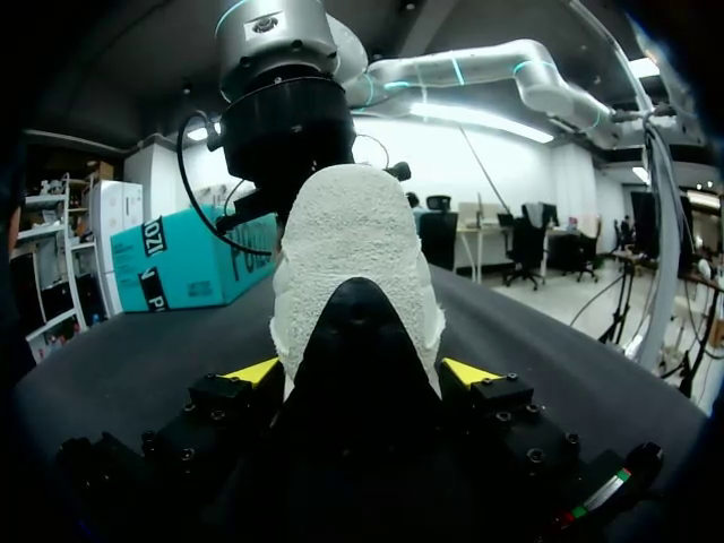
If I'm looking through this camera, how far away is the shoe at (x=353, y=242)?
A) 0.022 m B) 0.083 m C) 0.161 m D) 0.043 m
B
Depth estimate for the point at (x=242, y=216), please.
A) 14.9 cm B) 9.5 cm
A
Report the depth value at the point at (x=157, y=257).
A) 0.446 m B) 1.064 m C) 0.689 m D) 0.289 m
D
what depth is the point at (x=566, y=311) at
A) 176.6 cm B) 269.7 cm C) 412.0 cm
A
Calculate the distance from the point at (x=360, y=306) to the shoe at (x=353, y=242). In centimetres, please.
2.2 cm
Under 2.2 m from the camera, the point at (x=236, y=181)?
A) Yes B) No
B
